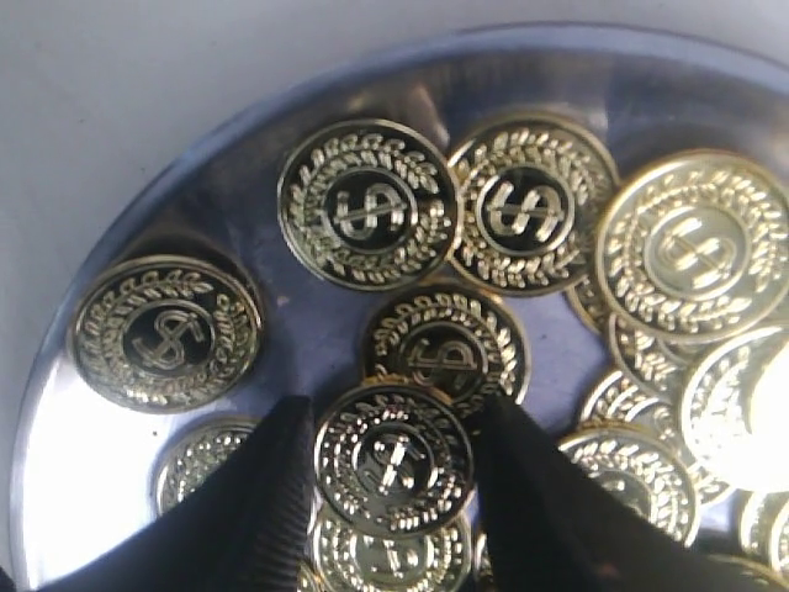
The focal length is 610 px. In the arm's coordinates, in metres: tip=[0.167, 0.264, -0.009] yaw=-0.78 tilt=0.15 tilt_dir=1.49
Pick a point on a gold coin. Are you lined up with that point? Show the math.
Gold coin: pixel (395, 459)
Where the gripper would land: (400, 442)
Error right in the picture ≈ -0.001 m
Error up in the picture ≈ 0.001 m
Picture right, in the arm's axes = (cos(yaw), sin(yaw)) = (cos(-0.78), sin(-0.78)) = (0.711, -0.703)
Picture up, in the arm's axes = (-sin(yaw), cos(yaw)) = (0.703, 0.711)
Move = error right · picture right + error up · picture up = -0.001 · (0.711, -0.703) + 0.001 · (0.703, 0.711) = (0.000, 0.001) m
New position = tip + move = (0.167, 0.264) + (0.000, 0.001) = (0.167, 0.265) m
Distance to move = √(0.000² + 0.001²) = 0.001 m
Lined up (within 0.02 m)? 0.001 < 0.02, so yes
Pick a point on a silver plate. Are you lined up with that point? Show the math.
Silver plate: pixel (247, 186)
Where the gripper would land: (400, 442)
Error right in the picture ≈ -0.029 m
Error up in the picture ≈ 0.050 m
Picture right, in the arm's axes = (cos(yaw), sin(yaw)) = (cos(-0.78), sin(-0.78)) = (0.711, -0.703)
Picture up, in the arm's axes = (-sin(yaw), cos(yaw)) = (0.703, 0.711)
Move = error right · picture right + error up · picture up = -0.029 · (0.711, -0.703) + 0.050 · (0.703, 0.711) = (0.015, 0.056) m
New position = tip + move = (0.167, 0.264) + (0.015, 0.056) = (0.182, 0.320) m
Distance to move = √(0.015² + 0.056²) = 0.058 m
Lined up (within 0.02 m)? 0.058 ≥ 0.02, so no
